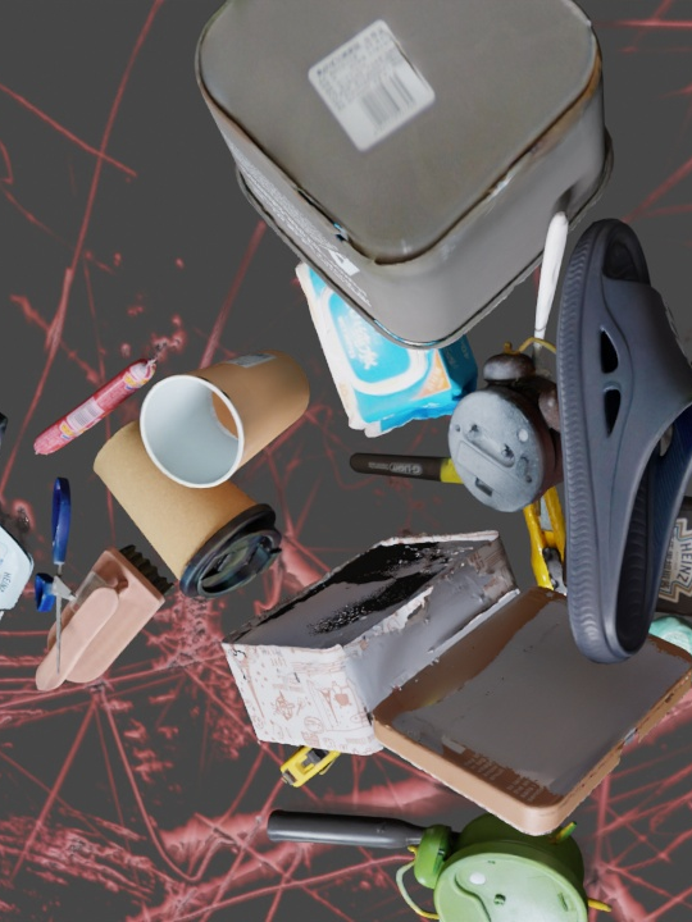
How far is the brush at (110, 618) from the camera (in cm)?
97.9
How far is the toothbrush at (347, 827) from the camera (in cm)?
96.4
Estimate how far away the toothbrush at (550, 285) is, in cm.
72.6
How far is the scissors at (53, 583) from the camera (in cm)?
95.8
